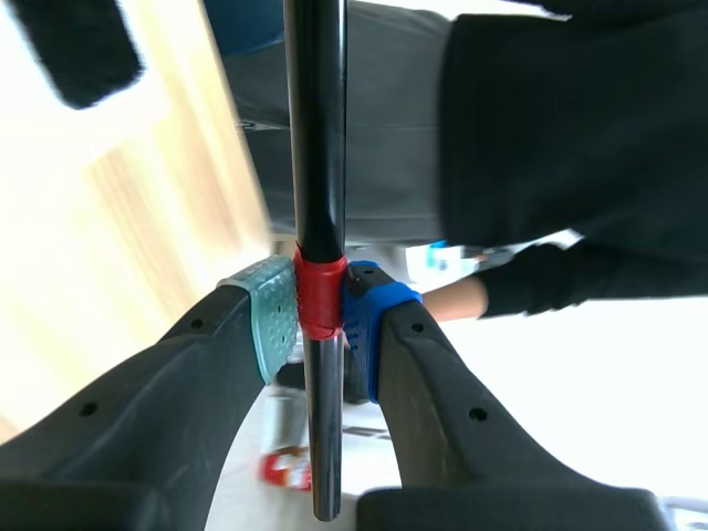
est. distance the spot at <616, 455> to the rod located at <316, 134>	249.3 cm
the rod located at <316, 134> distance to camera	9.8 cm
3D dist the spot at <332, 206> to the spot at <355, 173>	55.6 cm
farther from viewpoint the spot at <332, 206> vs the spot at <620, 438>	the spot at <620, 438>
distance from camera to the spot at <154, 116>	31.7 cm
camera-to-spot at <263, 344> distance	10.6 cm
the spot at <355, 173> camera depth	65.2 cm
